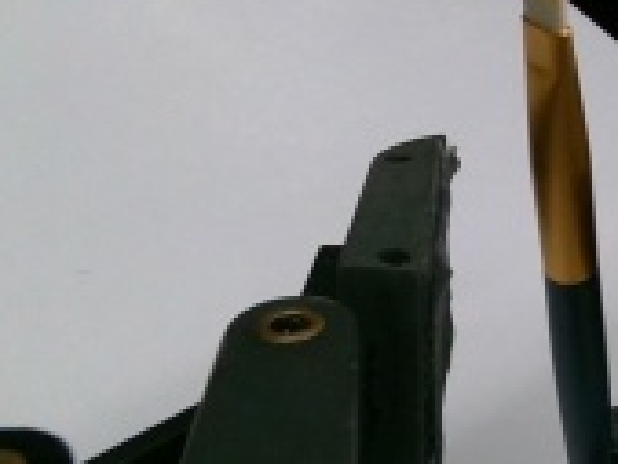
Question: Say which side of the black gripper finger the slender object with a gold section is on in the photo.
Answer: The slender object with a gold section is to the right of the black gripper finger.

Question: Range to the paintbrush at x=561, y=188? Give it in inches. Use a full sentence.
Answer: In this image, the depth of the paintbrush at x=561, y=188 is roughly 3.8 in.

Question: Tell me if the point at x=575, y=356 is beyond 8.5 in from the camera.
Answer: No

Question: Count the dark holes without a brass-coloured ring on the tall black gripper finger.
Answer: There are two dark holes without a ring.

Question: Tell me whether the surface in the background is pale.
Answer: Yes, it is pale.

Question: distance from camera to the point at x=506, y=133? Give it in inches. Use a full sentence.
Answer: The distance between the camera and the point at x=506, y=133 comes out to 15.7 in.

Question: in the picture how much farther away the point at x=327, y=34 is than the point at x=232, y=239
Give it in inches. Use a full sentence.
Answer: Along the optical axis, the point at x=327, y=34 lies beyond the point at x=232, y=239 by 4.2 in.

